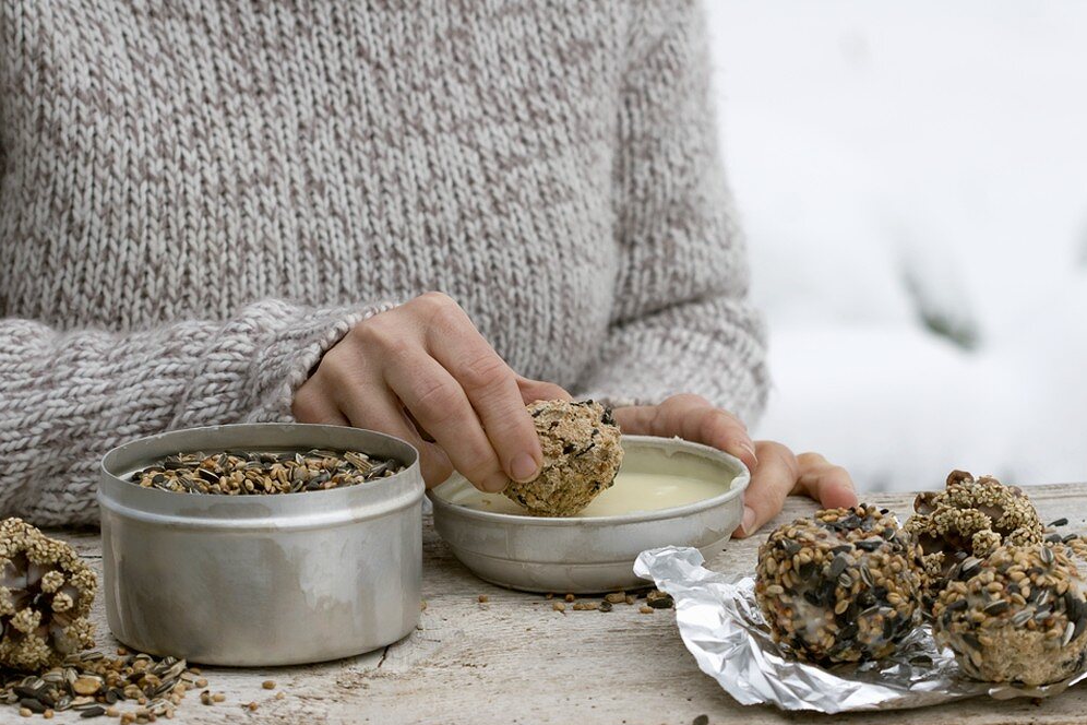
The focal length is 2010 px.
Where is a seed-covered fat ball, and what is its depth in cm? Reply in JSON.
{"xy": [840, 584], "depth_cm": 80.3}
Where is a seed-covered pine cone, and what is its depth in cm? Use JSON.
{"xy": [970, 522], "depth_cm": 88.4}
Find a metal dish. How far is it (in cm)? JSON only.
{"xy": [261, 555], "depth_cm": 81.2}
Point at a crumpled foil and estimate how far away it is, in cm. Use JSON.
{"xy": [800, 682], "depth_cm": 79.9}
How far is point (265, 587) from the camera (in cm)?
81.8
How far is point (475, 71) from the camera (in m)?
1.283
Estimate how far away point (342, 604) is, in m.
0.831
